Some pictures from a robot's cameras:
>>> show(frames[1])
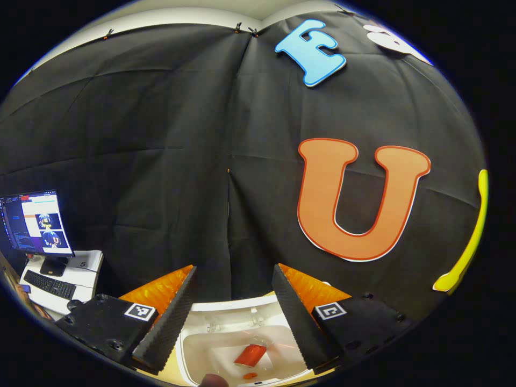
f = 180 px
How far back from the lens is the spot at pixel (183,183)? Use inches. About 22.0 in
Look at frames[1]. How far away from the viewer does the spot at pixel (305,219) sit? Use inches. About 16.4 in
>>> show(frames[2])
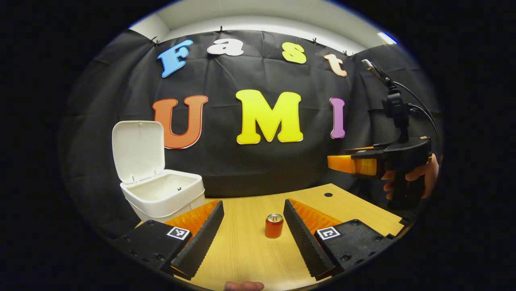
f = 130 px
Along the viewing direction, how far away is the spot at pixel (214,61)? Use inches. About 21.6 in
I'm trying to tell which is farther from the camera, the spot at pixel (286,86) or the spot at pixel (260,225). The spot at pixel (286,86)
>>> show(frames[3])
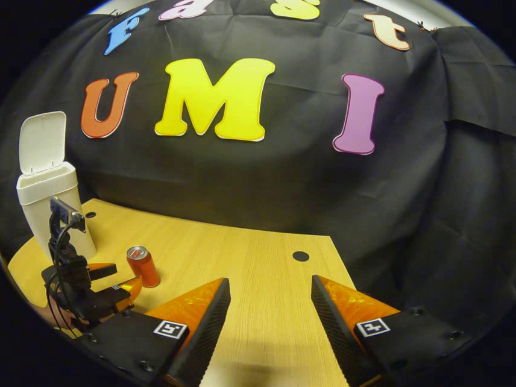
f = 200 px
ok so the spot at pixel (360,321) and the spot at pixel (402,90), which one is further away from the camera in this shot The spot at pixel (402,90)
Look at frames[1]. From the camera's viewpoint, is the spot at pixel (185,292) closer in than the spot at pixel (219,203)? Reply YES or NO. YES
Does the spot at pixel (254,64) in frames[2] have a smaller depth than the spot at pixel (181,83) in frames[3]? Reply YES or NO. NO
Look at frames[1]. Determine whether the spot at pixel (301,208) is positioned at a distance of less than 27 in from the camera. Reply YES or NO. YES
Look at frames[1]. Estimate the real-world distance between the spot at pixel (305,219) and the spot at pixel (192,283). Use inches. About 13.8 in
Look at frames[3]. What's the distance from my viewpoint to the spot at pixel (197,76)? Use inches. About 18.6 in
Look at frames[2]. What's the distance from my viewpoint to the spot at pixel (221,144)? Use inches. About 23.3 in
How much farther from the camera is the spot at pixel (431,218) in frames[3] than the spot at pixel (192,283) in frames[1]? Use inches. 16.1 in
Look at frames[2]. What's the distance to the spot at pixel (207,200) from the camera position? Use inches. About 24.3 in
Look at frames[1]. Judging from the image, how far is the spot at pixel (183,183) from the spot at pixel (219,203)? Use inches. About 6.3 in
